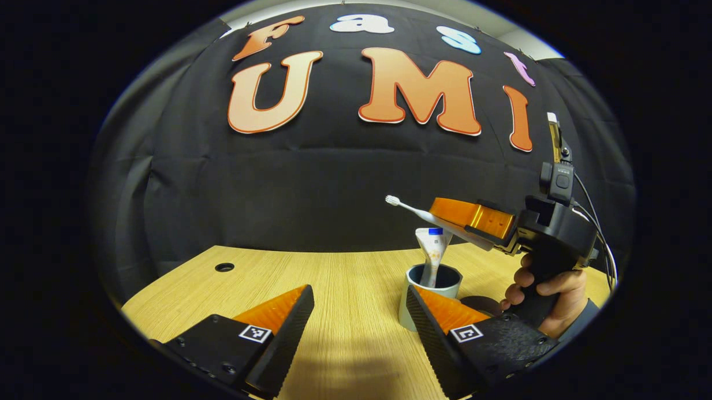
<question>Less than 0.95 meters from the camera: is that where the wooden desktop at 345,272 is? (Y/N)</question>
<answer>Y.</answer>
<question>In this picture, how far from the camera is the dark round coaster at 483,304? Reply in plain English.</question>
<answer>Estimated at 0.237 meters.</answer>
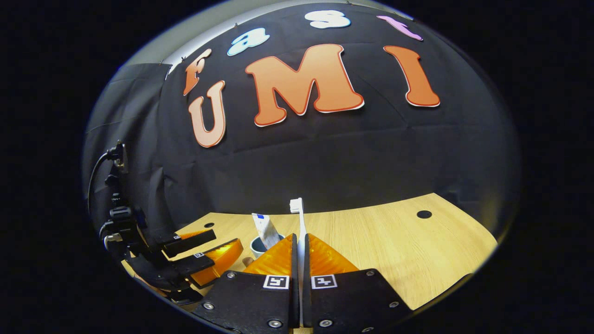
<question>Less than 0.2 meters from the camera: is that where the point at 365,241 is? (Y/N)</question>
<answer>N.</answer>
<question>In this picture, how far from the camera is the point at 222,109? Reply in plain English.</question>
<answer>Estimated at 0.469 meters.</answer>
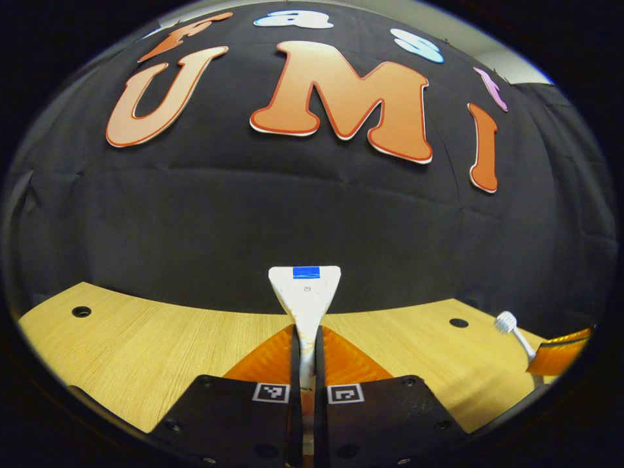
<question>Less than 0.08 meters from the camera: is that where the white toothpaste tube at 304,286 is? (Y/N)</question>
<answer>N.</answer>
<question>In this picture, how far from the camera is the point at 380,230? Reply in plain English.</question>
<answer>Estimated at 0.418 meters.</answer>
